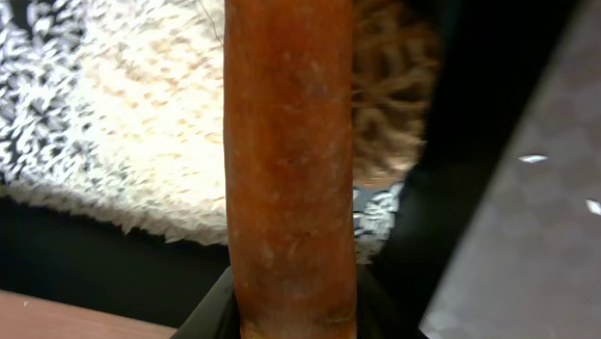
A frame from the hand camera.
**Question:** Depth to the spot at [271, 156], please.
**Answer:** 6.9cm

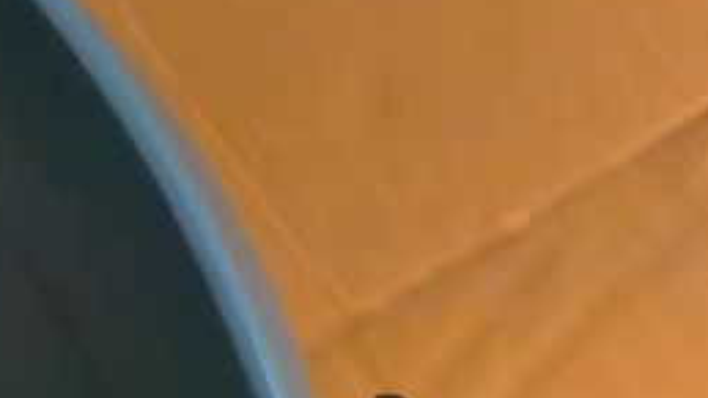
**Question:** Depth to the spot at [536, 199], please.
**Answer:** 40.5cm

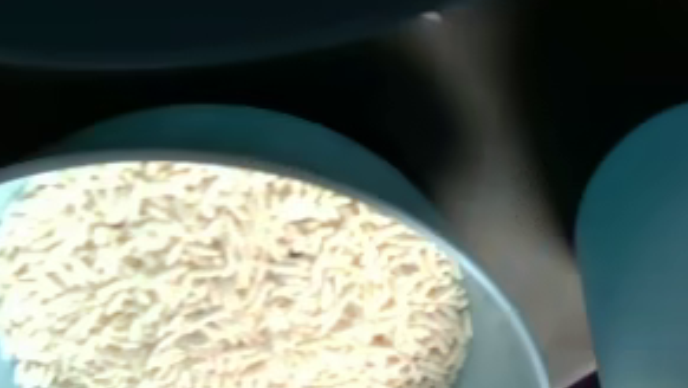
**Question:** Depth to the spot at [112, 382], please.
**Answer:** 16.8cm

